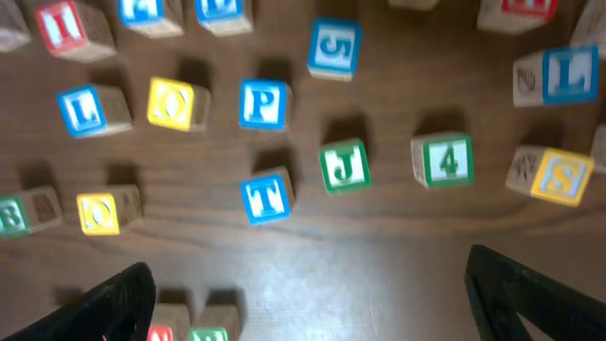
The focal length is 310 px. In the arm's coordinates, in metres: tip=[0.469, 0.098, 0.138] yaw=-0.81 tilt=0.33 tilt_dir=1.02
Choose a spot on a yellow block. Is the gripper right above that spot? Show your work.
Yellow block: pixel (566, 167)
Where the gripper would land: (318, 194)
Gap right in the image ≈ 0.155 m
Gap up in the image ≈ 0.026 m
Image right, in the arm's axes = (cos(yaw), sin(yaw)) = (cos(-0.81), sin(-0.81)) = (0.689, -0.724)
Image up, in the arm's axes = (-sin(yaw), cos(yaw)) = (0.724, 0.689)
Move = gap right × image right + gap up × image up = 0.155 × (0.689, -0.724) + 0.026 × (0.724, 0.689) = (0.126, -0.094) m
New position = tip + move = (0.469, 0.098) + (0.126, -0.094) = (0.595, 0.004) m
Distance to move = √(0.126² + (-0.094)²) = 0.157 m
Lined up (within 0.02 m)? 0.157 ≥ 0.02, so no
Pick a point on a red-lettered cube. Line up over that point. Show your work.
Red-lettered cube: pixel (74, 27)
Where the gripper would land: (318, 194)
Gap right in the image ≈ -0.163 m
Gap up in the image ≈ 0.118 m
Image right, in the arm's axes = (cos(yaw), sin(yaw)) = (cos(-0.81), sin(-0.81)) = (0.689, -0.724)
Image up, in the arm's axes = (-sin(yaw), cos(yaw)) = (0.724, 0.689)
Move = gap right × image right + gap up × image up = -0.163 × (0.689, -0.724) + 0.118 × (0.724, 0.689) = (-0.027, 0.199) m
New position = tip + move = (0.469, 0.098) + (-0.027, 0.199) = (0.442, 0.297) m
Distance to move = √((-0.027)² + 0.199²) = 0.201 m
Lined up to begin with (within 0.02 m)? 0.201 ≥ 0.02, so no
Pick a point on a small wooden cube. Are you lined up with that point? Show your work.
Small wooden cube: pixel (30, 208)
Where the gripper would land: (318, 194)
Gap right in the image ≈ -0.222 m
Gap up in the image ≈ -0.011 m
Image right, in the arm's axes = (cos(yaw), sin(yaw)) = (cos(-0.81), sin(-0.81)) = (0.689, -0.724)
Image up, in the arm's axes = (-sin(yaw), cos(yaw)) = (0.724, 0.689)
Move = gap right × image right + gap up × image up = -0.222 × (0.689, -0.724) + (-0.011) × (0.724, 0.689) = (-0.161, 0.153) m
New position = tip + move = (0.469, 0.098) + (-0.161, 0.153) = (0.308, 0.251) m
Distance to move = √((-0.161)² + 0.153²) = 0.222 m
Lined up (within 0.02 m)? 0.222 ≥ 0.02, so no
